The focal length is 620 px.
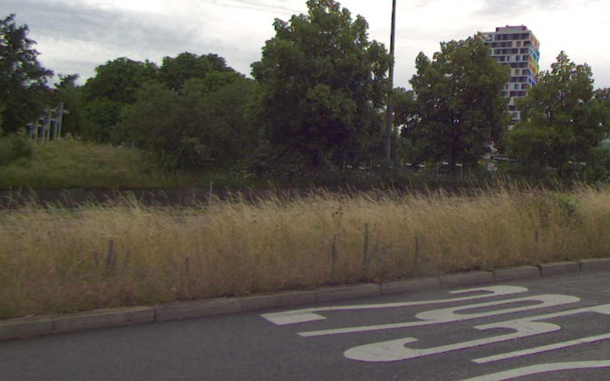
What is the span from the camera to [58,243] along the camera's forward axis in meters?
8.11

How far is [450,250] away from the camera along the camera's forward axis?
9876 millimetres

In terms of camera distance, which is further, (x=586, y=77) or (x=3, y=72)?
(x=3, y=72)

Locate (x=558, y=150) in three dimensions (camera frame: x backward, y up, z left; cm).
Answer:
(-4140, 268, -1770)

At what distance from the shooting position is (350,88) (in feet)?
107

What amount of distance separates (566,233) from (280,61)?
77.1 ft

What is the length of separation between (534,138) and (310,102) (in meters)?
17.9

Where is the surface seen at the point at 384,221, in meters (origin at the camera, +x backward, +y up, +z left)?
(-11.07, -0.54, -1.44)

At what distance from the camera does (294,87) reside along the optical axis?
3233 centimetres

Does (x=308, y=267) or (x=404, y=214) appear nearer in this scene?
(x=308, y=267)

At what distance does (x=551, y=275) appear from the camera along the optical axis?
9.50 m

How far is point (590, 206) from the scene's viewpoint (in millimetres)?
12239

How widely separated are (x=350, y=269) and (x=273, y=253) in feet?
3.60

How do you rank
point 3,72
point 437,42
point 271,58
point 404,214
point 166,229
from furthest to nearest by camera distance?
point 3,72 > point 437,42 > point 271,58 > point 404,214 > point 166,229

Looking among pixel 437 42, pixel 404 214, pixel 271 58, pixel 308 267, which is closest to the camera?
pixel 308 267

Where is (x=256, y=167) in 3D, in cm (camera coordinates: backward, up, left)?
(-3429, 122, 252)

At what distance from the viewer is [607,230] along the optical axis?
38.5 feet

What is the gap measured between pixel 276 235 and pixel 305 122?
24124mm

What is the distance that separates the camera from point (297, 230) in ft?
31.7

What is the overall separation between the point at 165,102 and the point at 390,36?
1459 centimetres

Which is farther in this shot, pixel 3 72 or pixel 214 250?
pixel 3 72

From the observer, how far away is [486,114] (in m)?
37.9

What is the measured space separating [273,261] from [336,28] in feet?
87.7
